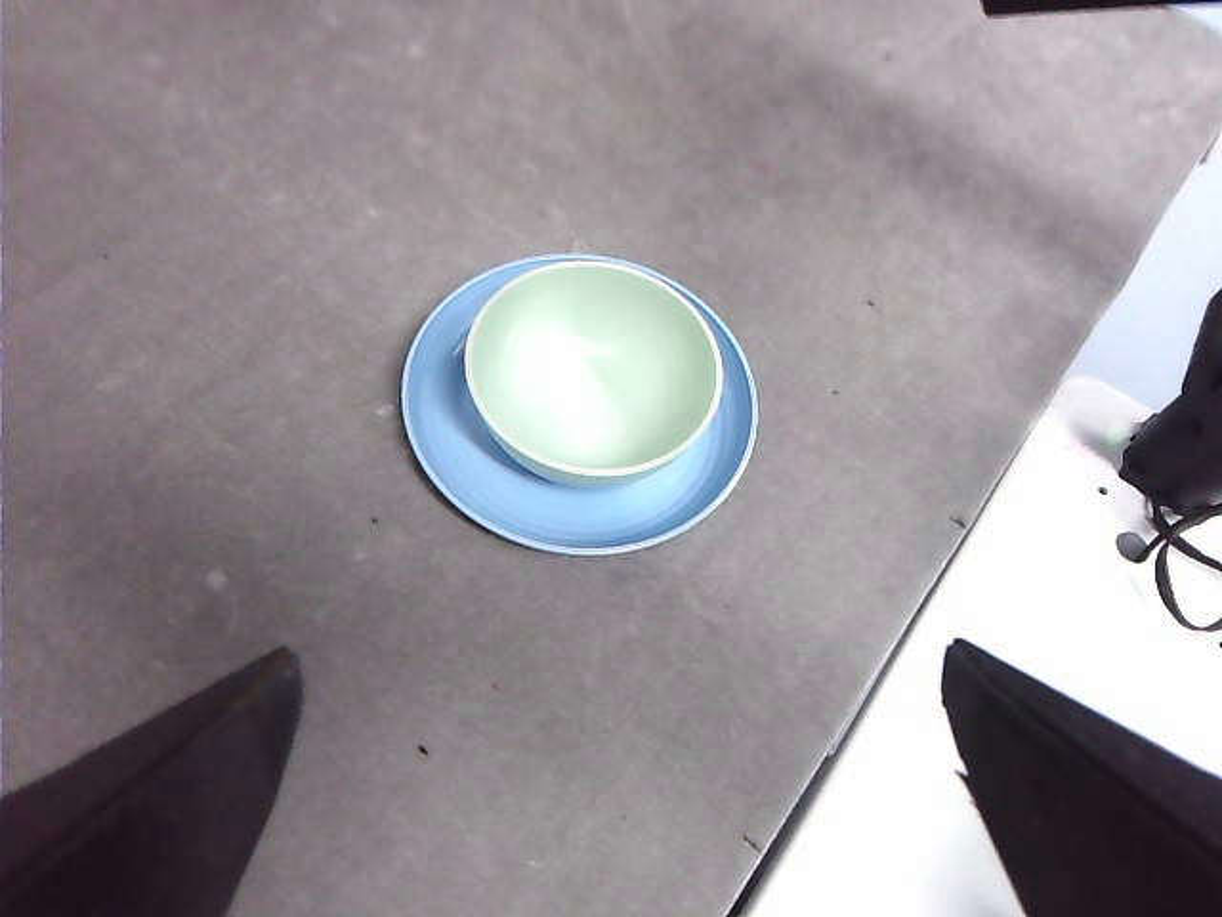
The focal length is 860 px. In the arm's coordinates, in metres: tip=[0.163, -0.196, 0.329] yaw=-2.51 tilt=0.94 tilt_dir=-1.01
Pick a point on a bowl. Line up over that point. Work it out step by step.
Bowl: at (594, 369)
Spot straight below the gripper: (571, 915)
Error right in the picture ≈ 0.005 m
Error up in the picture ≈ 0.284 m
Picture right, in the arm's axes = (cos(yaw), sin(yaw)) = (cos(-2.51), sin(-2.51)) = (-0.807, -0.590)
Picture up, in the arm's axes = (-sin(yaw), cos(yaw)) = (0.590, -0.807)
Move = error right × picture right + error up × picture up = 0.005 × (-0.807, -0.590) + 0.284 × (0.590, -0.807) = (0.164, -0.232) m
Target = tip + move = (0.163, -0.196) + (0.164, -0.232) = (0.327, -0.428) m
Distance to move = √(0.164² + (-0.232)²) = 0.284 m
Lined up before moving (within 0.02 m)? 0.284 ≥ 0.02, so no
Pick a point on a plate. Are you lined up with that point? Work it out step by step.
Plate: at (575, 512)
Spot straight below the gripper: (571, 915)
Error right in the picture ≈ -0.004 m
Error up in the picture ≈ 0.191 m
Picture right, in the arm's axes = (cos(yaw), sin(yaw)) = (cos(-2.51), sin(-2.51)) = (-0.807, -0.590)
Picture up, in the arm's axes = (-sin(yaw), cos(yaw)) = (0.590, -0.807)
Move = error right × picture right + error up × picture up = -0.004 × (-0.807, -0.590) + 0.191 × (0.590, -0.807) = (0.116, -0.152) m
Target = tip + move = (0.163, -0.196) + (0.116, -0.152) = (0.279, -0.348) m
Distance to move = √(0.116² + (-0.152)²) = 0.191 m
Lined up (within 0.02 m)? 0.191 ≥ 0.02, so no
